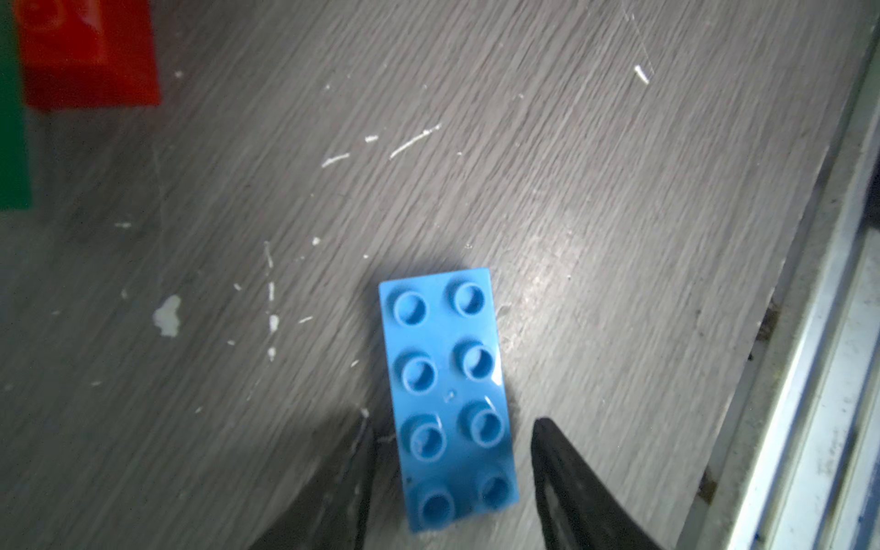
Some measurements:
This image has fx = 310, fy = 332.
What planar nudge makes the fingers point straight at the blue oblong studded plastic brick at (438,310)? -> Just 0.003 m left and 0.040 m up.
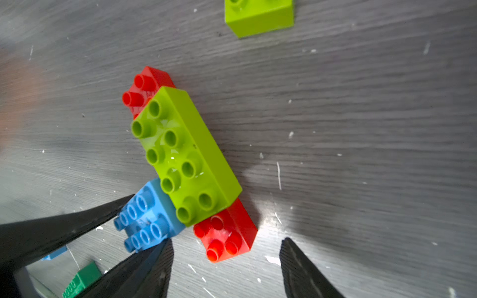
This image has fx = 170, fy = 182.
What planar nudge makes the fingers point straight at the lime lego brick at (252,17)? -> Just 0.010 m right and 0.105 m up.
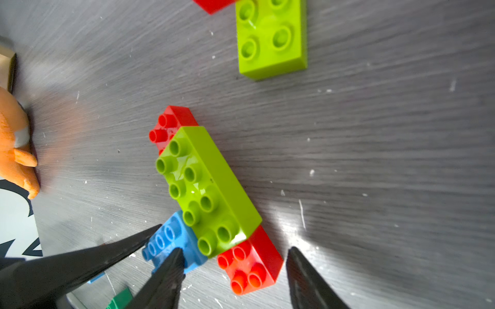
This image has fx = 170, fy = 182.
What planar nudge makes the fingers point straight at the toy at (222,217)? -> Just 0.009 m left and 0.018 m up.
